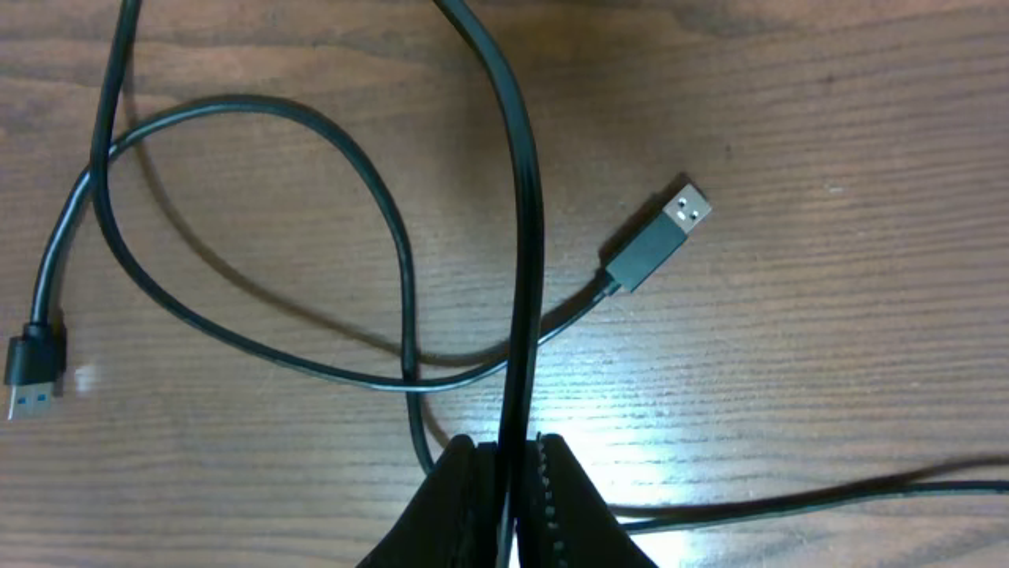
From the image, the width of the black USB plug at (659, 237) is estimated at 13mm.
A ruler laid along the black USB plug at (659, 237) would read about 42mm.
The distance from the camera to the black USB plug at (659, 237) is 172mm.
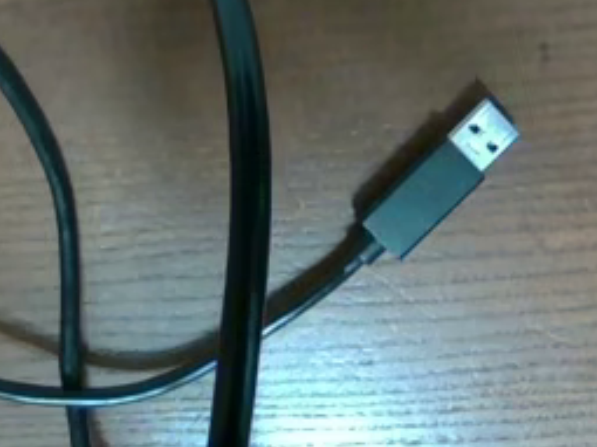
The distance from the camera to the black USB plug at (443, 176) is 172mm.
